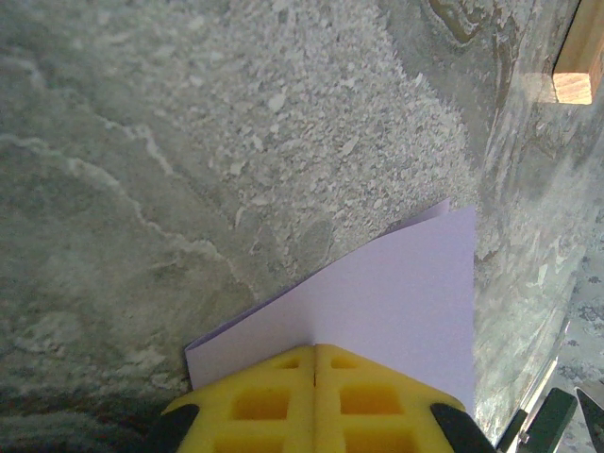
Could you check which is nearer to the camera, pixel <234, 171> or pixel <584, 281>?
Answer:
pixel <234, 171>
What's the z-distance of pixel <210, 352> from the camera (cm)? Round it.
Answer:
7 cm
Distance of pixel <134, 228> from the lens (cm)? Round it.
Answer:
5 cm
